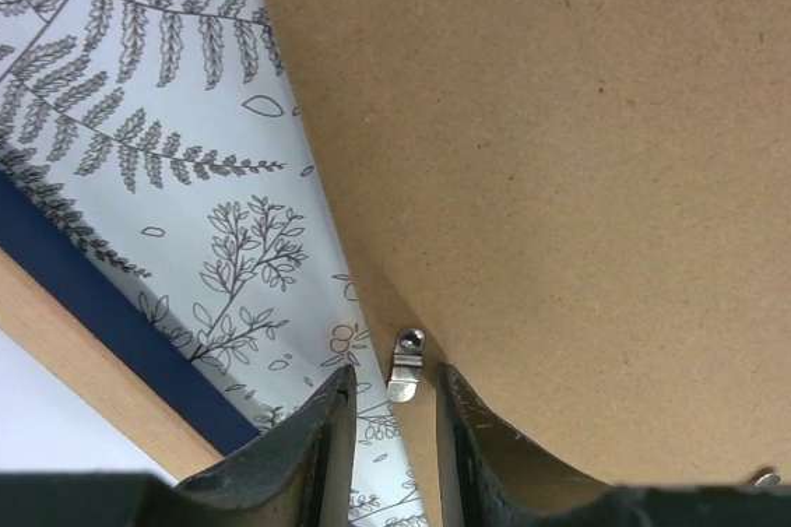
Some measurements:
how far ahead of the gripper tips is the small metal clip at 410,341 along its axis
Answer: Approximately 0.7 cm.
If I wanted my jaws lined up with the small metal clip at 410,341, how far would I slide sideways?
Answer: 0.5 cm right.
